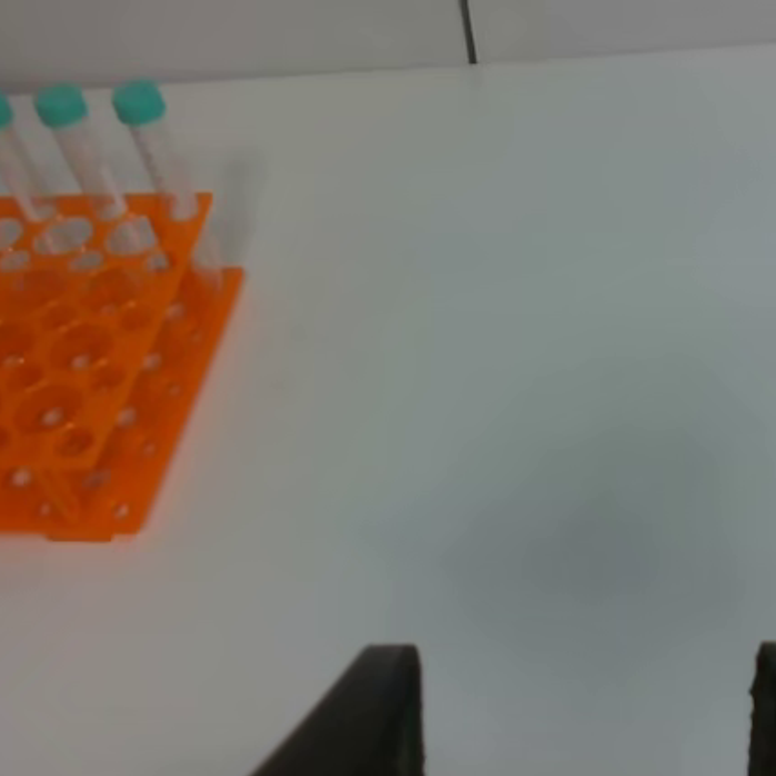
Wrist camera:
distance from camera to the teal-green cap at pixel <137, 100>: 46.9cm
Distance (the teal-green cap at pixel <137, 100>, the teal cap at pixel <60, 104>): 3.4cm
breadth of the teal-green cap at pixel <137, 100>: 2.0cm
